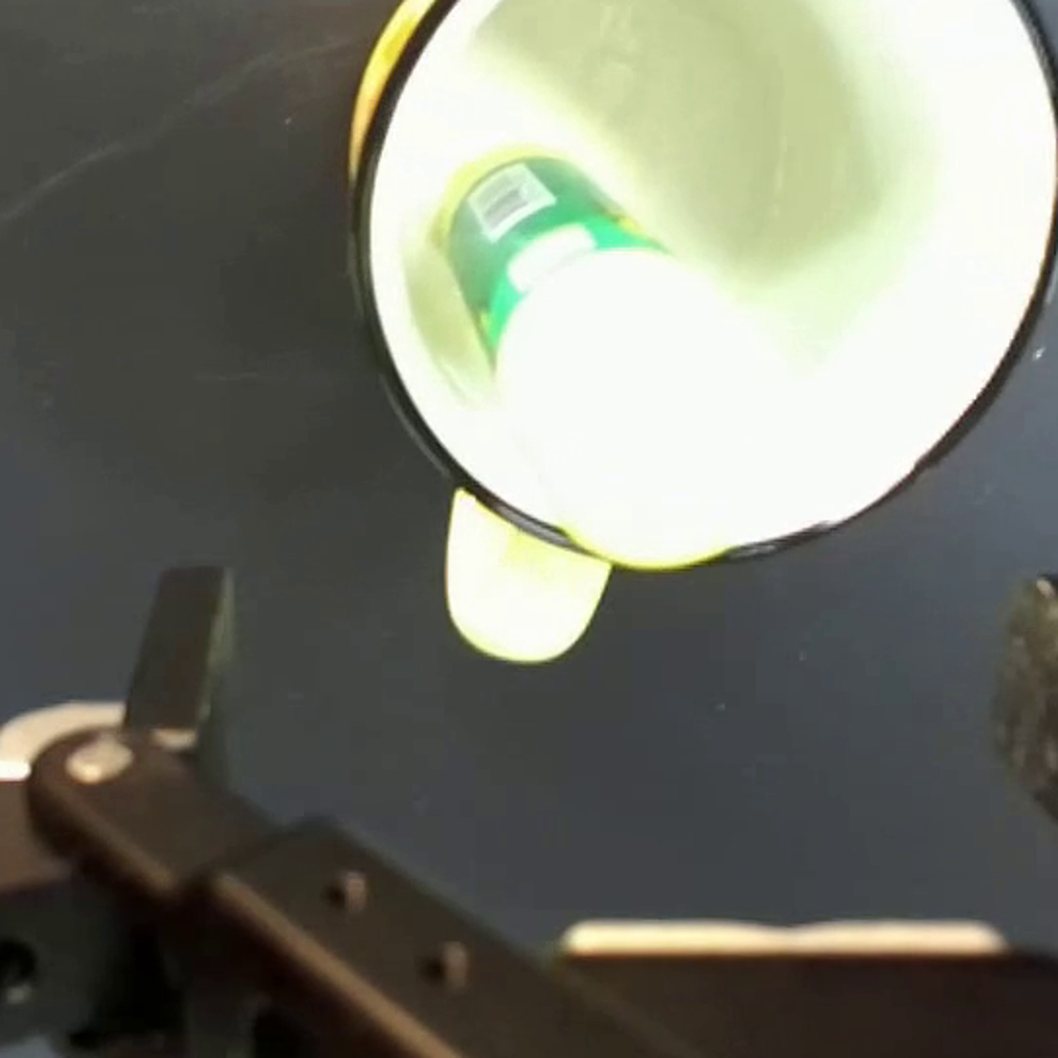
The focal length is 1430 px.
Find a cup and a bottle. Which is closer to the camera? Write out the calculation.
Cup: at (735, 26), depth: about 25.6 cm
Bottle: at (632, 367), depth: about 16.7 cm
Depths: 16.7 < 25.6
Closer to the camera: bottle
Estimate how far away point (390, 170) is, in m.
0.180
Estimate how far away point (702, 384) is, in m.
0.165
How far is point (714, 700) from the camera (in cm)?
31.2
